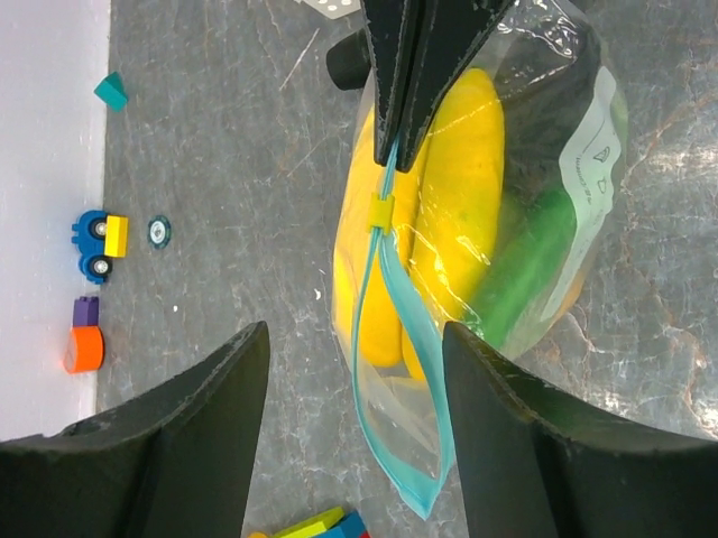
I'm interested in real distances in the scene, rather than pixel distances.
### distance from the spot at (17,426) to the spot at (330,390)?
42.7 centimetres.

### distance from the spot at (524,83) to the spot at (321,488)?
40.5 centimetres.

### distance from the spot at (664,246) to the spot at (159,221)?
51.2 centimetres.

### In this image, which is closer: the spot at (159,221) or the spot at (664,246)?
The spot at (664,246).

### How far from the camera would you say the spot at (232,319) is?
52.1 centimetres.

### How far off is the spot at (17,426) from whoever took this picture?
59.7 centimetres.

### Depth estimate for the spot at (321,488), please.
46.6 centimetres.

